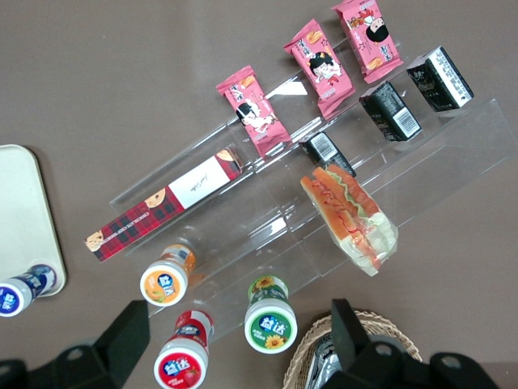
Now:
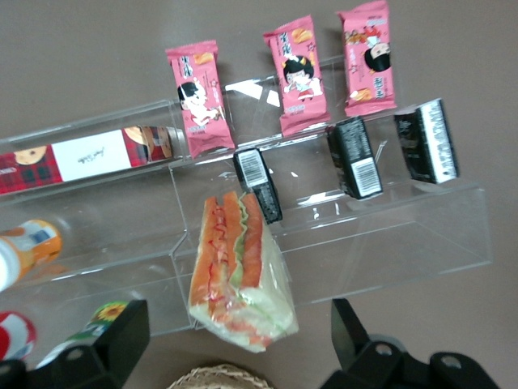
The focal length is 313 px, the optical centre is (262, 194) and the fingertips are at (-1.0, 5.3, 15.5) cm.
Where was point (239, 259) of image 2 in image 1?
[356, 203]
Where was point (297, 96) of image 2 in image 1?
[326, 83]
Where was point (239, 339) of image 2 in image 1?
[365, 263]
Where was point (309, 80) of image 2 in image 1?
[331, 68]
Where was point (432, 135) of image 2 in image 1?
[444, 74]
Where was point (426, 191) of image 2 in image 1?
[452, 116]
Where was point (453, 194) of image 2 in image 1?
[474, 111]
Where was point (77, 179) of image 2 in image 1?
[193, 204]
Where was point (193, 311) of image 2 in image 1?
[342, 244]
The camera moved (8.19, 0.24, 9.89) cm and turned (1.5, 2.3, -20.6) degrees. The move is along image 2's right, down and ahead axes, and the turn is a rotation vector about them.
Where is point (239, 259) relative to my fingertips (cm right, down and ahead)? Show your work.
In image 1: (356, 203)
Lens distortion: small
With the camera's turn undone = (356, 203) rotated by (-1.5, -2.3, 20.6) degrees = (332, 241)
Parallax in x = 332 - 239 = 93 px
Pixels from centre = 332 - 262 = 70 px
Depth = (focal length * move right - pixels from centre * move ahead) / parallax = (313 * 8.19 - 70 * 9.89) / 93 = (2563.47 - 692.3) / 93 = 1871.17 / 93 = 20.1 cm
Right of the camera = (x - centre x) * depth / focal length = (239 - 262) * 20.1 / 313 = -1.5 cm
Down from the camera = (y - centre y) * depth / focal length = (259 - 194) * 20.1 / 313 = 4.2 cm
From the fingertips = (right, down, depth) - fingertips = (-1.5, 4.2, 20.1) - (-1.0, 5.3, 15.5) = (-0.5, -1.1, 4.6) cm
Would the fingertips close on that exact spot? no
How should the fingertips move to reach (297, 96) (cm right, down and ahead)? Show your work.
In image 1: (326, 83)
Lens distortion: small
With the camera's turn undone = (326, 83) rotated by (-1.5, -2.3, 20.6) degrees = (346, 120)
Parallax in x = 346 - 297 = 49 px
Pixels from centre = 346 - 262 = 84 px
Depth = (focal length * move right - pixels from centre * move ahead) / parallax = (313 * 8.19 - 84 * 9.89) / 49 = (2563.47 - 830.76) / 49 = 1732.71 / 49 = 35.4 cm
Right of the camera = (x - centre x) * depth / focal length = (297 - 262) * 35.4 / 313 = 4.0 cm
Down from the camera = (y - centre y) * depth / focal length = (96 - 194) * 35.4 / 313 = -11.1 cm
From the fingertips = (right, down, depth) - fingertips = (4.0, -11.1, 35.4) - (-1.0, 5.3, 15.5) = (5.0, -16.4, 19.9) cm
Would the fingertips close on that exact spot? no
